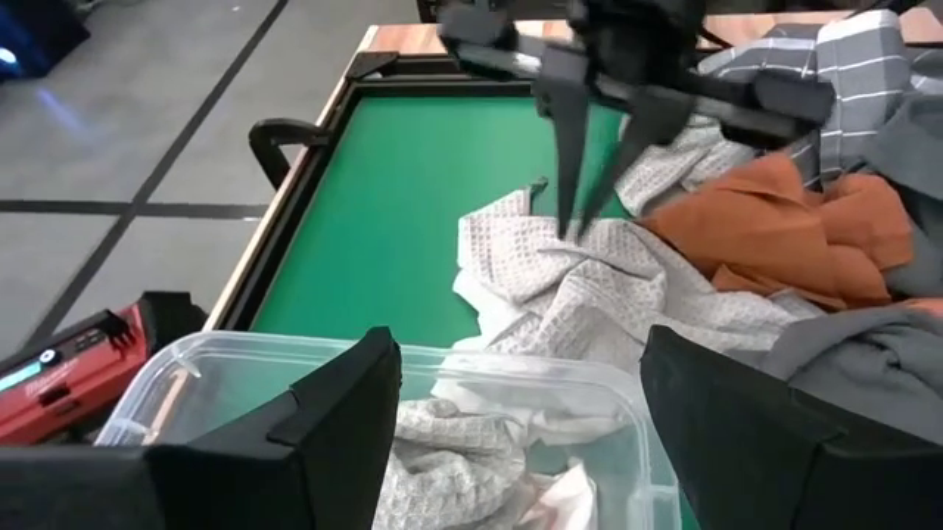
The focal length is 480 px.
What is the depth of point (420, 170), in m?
0.533
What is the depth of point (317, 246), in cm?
48.2
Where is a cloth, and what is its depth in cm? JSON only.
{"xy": [771, 236], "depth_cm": 33.6}
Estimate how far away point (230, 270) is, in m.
1.546
